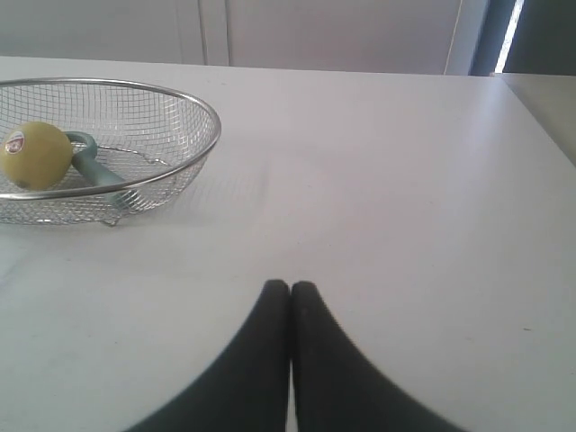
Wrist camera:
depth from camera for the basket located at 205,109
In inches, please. 17.0
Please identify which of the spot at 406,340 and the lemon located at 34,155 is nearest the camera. spot at 406,340
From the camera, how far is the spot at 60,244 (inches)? 14.4
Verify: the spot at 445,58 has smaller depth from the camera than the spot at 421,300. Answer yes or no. No
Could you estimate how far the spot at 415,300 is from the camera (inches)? 12.7
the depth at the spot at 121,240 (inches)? 14.6
